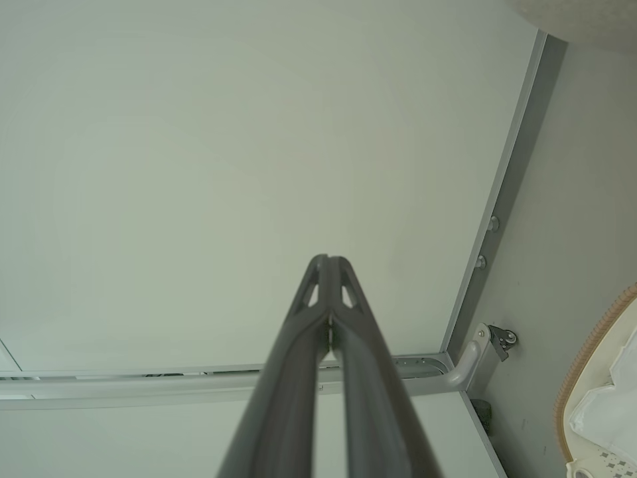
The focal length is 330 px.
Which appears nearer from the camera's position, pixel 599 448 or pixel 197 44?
pixel 599 448

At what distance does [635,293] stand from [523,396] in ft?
1.611

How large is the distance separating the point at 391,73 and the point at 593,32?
354mm

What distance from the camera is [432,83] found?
56.5 centimetres

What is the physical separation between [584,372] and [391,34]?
0.558 meters

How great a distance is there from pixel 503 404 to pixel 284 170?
0.750 meters

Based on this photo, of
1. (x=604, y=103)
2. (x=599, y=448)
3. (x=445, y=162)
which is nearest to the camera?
(x=599, y=448)

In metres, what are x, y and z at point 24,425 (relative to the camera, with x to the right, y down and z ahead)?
(-0.622, 0.395, 0.653)

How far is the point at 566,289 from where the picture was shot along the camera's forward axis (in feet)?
1.917

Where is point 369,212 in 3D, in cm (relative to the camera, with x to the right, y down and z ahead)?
(10.9, -5.7, 68.9)

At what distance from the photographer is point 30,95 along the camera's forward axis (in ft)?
1.650

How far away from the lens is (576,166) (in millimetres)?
555

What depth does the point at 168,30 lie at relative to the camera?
479 mm

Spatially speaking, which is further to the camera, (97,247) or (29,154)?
(97,247)

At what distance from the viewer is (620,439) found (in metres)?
0.388

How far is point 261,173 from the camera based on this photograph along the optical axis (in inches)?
24.75

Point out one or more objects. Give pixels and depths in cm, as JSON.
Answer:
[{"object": "basket", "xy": [597, 338], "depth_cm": 36.9}]

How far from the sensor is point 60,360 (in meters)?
0.818
